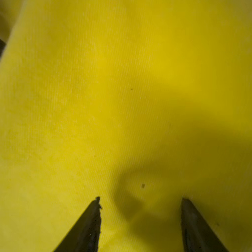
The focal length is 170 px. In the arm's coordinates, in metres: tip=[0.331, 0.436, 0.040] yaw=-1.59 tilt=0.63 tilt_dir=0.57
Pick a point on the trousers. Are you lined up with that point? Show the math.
Trousers: pixel (132, 100)
Going straight down, the gripper lands at: (142, 207)
Error right in the image ≈ -0.003 m
Error up in the image ≈ 0.060 m
Image right, in the arm's axes = (cos(yaw), sin(yaw)) = (cos(-1.59), sin(-1.59)) = (-0.019, -1.000)
Image up, in the arm's axes = (-sin(yaw), cos(yaw)) = (1.000, -0.019)
Move = error right × image right + error up × image up = -0.003 × (-0.019, -1.000) + 0.060 × (1.000, -0.019) = (0.060, 0.002) m
Goal = tip + move = (0.331, 0.436) + (0.060, 0.002) = (0.391, 0.438) m
Distance to move = √(0.060² + 0.002²) = 0.060 m
Lined up (within 0.02 m)? 0.060 ≥ 0.02, so no
